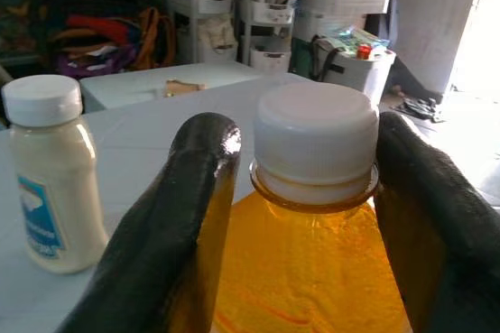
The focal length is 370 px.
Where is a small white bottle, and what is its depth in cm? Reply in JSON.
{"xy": [51, 141], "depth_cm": 22.8}
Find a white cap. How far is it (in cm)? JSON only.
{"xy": [41, 100], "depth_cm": 22.0}
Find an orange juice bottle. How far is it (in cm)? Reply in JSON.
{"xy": [306, 271], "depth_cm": 9.0}
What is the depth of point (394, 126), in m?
0.089
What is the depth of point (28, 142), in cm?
22.3
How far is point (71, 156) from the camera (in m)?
0.238
